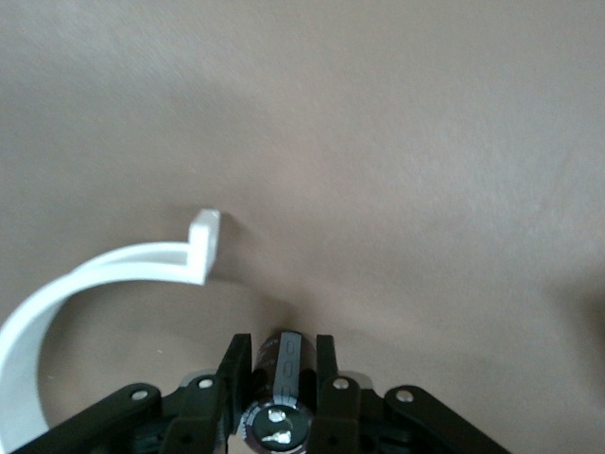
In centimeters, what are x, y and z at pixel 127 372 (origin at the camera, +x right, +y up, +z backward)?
(-8.8, -7.0, -18.0)

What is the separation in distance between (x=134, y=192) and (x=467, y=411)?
0.633 ft

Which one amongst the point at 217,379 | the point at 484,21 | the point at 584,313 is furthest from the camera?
the point at 584,313

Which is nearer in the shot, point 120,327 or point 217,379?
point 217,379

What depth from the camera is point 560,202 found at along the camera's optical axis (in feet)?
0.531

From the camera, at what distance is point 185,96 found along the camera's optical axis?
15.3 centimetres

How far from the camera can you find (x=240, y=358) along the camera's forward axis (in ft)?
0.457

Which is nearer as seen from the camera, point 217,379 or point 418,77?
point 217,379

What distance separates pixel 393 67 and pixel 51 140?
5.88 inches

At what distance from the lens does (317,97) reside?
153mm

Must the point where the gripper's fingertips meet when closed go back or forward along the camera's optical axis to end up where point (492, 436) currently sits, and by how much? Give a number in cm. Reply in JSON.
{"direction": "forward", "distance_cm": 2.3}

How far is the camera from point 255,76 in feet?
0.498

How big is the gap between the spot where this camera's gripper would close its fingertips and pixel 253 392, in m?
0.027

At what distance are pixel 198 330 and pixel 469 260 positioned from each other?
5.16 inches

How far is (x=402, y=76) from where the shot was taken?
15.1 centimetres

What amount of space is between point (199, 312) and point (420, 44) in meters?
0.152

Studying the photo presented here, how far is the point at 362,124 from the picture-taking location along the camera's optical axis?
0.510ft

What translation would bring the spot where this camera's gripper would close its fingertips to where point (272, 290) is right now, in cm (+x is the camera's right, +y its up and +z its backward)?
(-0.5, 3.4, -0.7)

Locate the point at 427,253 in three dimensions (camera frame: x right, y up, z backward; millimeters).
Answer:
(56, -10, -167)

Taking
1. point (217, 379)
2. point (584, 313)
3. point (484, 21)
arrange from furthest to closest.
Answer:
point (584, 313), point (484, 21), point (217, 379)

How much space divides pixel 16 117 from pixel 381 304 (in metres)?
0.180

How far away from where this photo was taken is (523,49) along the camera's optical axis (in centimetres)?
14.9

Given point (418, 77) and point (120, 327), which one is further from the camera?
point (120, 327)

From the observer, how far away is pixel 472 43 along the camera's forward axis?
5.86 inches

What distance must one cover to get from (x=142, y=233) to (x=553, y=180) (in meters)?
0.185

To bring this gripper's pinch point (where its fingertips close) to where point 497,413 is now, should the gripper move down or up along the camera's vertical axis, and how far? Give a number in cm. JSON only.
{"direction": "down", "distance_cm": 3.1}

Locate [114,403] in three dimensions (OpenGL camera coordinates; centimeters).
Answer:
(-5.6, -5.0, -10.6)
